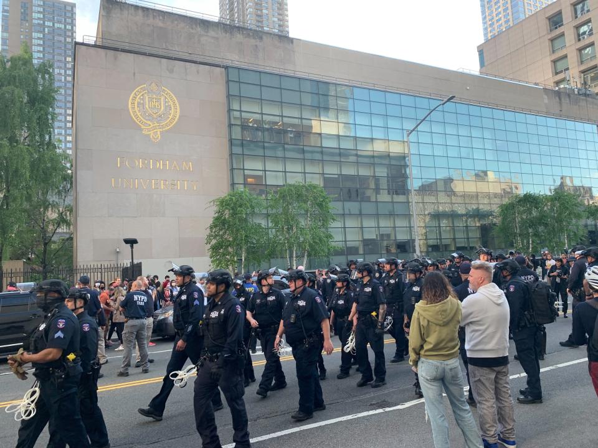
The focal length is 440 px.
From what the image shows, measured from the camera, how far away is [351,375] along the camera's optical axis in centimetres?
814

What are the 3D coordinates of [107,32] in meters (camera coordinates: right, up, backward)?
(-14.57, 14.57, -33.75)

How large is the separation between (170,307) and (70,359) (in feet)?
31.6

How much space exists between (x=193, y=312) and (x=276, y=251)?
23894mm

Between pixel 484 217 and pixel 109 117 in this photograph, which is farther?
pixel 484 217

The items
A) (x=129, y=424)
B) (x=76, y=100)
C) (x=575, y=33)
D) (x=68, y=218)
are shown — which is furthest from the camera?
(x=575, y=33)

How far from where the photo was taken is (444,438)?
4035 mm

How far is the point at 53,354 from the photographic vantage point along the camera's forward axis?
14.1ft

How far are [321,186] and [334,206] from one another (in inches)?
130

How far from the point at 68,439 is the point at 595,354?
5111 mm

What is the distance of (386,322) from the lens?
27.8 feet

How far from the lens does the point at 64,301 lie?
15.5 ft

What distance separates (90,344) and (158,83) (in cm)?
3124

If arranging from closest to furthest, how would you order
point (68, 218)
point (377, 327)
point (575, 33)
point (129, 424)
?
point (129, 424) < point (377, 327) < point (68, 218) < point (575, 33)

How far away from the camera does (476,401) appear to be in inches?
177

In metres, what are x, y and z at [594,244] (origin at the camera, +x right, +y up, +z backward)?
(34.08, -2.33, -51.16)

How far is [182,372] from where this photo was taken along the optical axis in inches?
223

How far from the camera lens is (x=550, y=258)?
19047 millimetres

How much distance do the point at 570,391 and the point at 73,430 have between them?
6503 millimetres

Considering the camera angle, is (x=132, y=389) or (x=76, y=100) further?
(x=76, y=100)

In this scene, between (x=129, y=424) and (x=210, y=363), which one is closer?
(x=210, y=363)

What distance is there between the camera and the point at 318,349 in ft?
20.2

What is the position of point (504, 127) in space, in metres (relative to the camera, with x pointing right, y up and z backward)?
(22.31, 10.46, -48.22)
